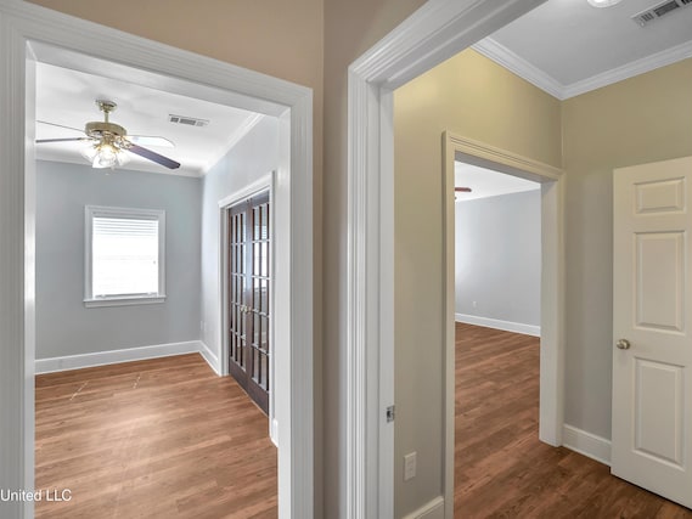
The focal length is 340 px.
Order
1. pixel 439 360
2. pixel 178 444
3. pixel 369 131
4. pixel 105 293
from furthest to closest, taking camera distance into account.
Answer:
1. pixel 105 293
2. pixel 178 444
3. pixel 439 360
4. pixel 369 131

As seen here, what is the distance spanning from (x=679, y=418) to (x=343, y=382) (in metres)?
2.18

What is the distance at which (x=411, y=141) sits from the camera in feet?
5.64

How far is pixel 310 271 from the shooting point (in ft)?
4.52

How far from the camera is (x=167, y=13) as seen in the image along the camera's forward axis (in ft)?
3.73

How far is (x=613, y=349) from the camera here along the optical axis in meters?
2.29

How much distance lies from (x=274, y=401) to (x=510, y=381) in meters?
2.83

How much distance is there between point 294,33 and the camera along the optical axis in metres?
1.38

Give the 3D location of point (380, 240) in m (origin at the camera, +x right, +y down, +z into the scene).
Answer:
(0.13, -0.07, 1.25)

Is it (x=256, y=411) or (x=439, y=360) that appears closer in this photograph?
(x=439, y=360)

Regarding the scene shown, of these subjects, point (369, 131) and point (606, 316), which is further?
point (606, 316)

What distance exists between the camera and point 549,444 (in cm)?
265

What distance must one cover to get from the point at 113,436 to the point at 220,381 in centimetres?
129

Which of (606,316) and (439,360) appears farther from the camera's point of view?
(606,316)

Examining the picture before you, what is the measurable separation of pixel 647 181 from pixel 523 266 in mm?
4616

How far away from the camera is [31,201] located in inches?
40.5

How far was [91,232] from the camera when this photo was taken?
177 inches

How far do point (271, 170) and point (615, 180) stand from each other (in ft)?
8.11

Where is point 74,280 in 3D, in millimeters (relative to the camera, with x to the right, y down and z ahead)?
(-3436, 263, 4456)

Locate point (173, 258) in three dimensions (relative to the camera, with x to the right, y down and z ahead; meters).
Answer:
(-2.47, -0.02, 5.01)

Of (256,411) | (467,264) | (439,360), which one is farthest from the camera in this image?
(467,264)

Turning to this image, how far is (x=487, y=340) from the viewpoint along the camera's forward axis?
595 centimetres

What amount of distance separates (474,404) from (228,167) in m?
3.66
